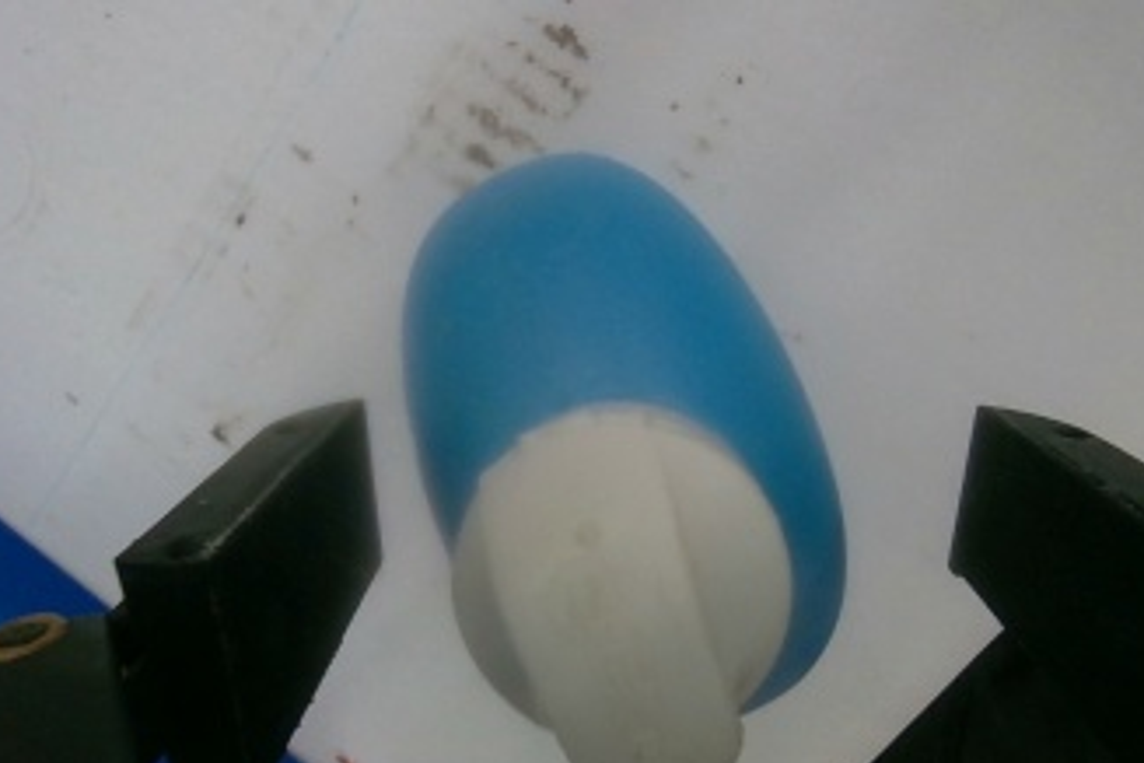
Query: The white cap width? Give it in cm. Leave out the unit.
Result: 2.9
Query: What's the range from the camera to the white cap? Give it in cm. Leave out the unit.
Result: 6.4
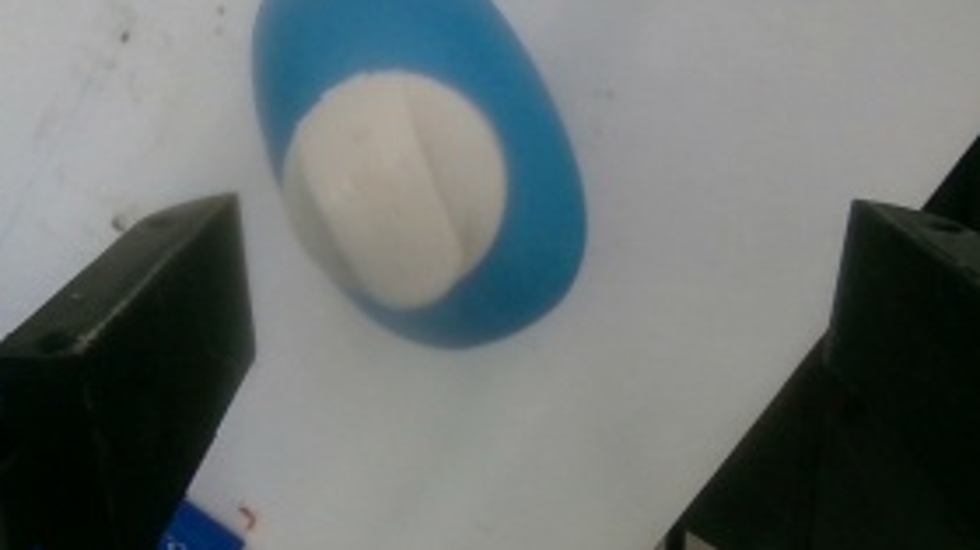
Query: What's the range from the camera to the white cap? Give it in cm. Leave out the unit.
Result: 10.0
